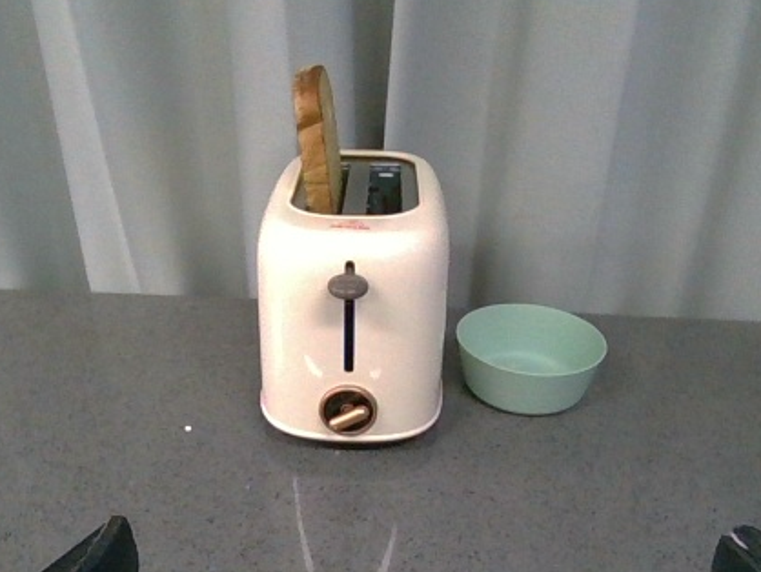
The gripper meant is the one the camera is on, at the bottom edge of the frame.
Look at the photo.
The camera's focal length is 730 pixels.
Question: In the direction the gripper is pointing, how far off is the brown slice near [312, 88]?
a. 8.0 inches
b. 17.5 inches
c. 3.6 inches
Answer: b

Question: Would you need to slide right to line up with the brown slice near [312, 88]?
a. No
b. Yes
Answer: a

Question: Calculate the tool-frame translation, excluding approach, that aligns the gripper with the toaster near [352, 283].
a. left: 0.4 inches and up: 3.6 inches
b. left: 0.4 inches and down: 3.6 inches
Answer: b

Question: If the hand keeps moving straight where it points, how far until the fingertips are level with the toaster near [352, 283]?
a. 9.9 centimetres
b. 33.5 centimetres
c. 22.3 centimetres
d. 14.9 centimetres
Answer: b

